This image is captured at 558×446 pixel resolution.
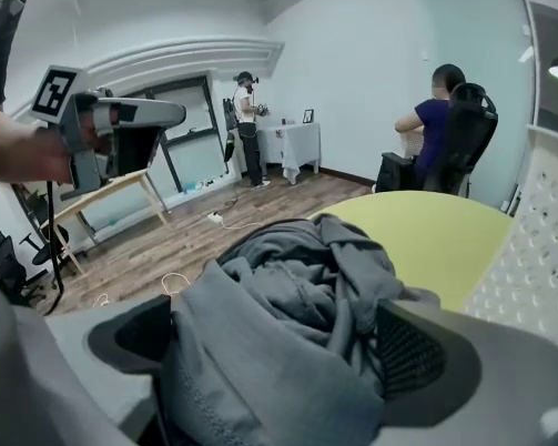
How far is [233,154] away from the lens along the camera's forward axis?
8.782 feet

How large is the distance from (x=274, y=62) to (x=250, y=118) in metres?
1.335

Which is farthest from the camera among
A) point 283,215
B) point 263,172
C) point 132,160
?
point 263,172

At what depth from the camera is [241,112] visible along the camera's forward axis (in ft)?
6.266

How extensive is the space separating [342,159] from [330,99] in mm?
835

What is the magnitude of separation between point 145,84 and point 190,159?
136.2cm

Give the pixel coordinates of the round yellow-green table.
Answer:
[445, 233]

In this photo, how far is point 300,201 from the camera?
197.8cm

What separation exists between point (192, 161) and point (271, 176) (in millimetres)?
1393

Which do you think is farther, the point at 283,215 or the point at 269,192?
the point at 269,192

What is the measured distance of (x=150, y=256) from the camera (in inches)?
56.17

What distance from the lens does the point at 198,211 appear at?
2118mm

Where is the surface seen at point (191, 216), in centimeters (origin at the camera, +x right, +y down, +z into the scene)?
(-114.6, -7.5, 201.7)

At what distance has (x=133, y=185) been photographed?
82.03 inches

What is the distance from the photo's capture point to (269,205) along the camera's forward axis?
1982 mm

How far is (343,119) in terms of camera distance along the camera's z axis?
1.880 metres

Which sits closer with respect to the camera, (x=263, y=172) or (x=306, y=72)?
(x=306, y=72)

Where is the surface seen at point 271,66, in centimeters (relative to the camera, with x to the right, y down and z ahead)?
(-9.5, -270.6, 221.8)
